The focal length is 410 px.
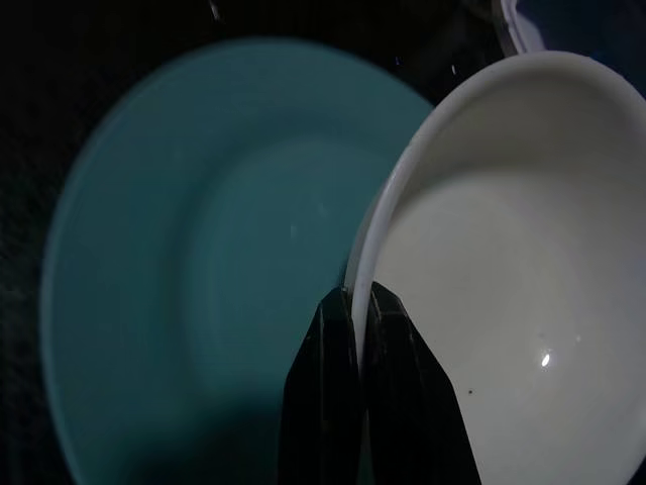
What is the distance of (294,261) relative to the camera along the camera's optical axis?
0.575 ft

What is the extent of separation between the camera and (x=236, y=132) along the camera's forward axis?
165 millimetres

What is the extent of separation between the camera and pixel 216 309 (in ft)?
0.49

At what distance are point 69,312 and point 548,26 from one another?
1.160 ft

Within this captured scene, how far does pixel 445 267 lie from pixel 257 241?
7.5 centimetres

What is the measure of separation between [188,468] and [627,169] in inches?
6.64

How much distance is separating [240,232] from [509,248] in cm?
10.2

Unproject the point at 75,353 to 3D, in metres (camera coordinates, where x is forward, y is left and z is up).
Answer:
(0.120, 0.073, -0.034)

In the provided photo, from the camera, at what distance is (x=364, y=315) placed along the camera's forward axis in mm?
86

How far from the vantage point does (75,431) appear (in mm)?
114

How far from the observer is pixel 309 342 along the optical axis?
0.08 metres

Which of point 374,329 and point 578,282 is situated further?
point 578,282

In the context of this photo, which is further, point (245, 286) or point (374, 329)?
point (245, 286)

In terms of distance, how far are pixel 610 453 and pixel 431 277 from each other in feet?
0.29

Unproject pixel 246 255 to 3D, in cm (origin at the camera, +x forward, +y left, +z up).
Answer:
(16.4, 3.0, -0.7)

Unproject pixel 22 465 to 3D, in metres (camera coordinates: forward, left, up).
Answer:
(0.106, 0.078, -0.059)

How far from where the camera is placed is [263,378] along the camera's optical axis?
0.15 m

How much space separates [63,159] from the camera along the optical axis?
0.476 ft

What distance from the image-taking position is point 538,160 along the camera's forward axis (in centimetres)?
13.9

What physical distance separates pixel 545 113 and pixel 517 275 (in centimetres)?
6.0
